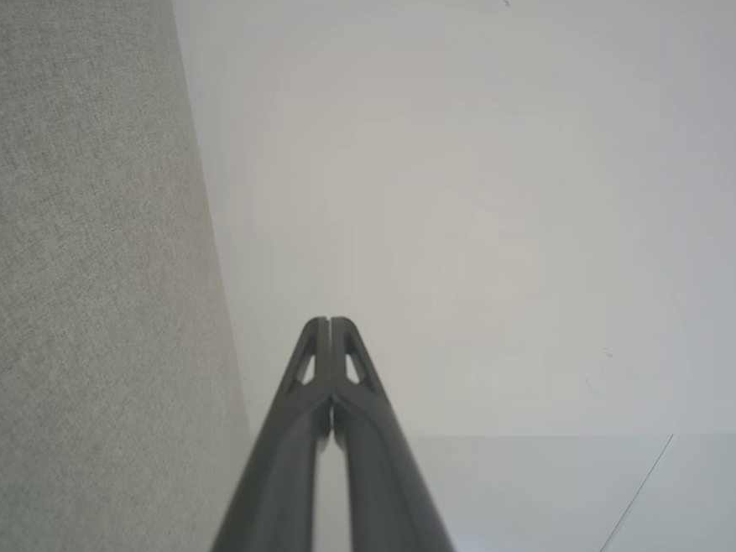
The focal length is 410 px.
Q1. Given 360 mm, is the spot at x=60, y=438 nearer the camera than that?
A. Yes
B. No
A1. A.

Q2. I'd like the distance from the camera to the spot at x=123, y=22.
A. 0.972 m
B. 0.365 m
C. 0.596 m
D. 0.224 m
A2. D.

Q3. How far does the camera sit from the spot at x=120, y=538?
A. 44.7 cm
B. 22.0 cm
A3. B.

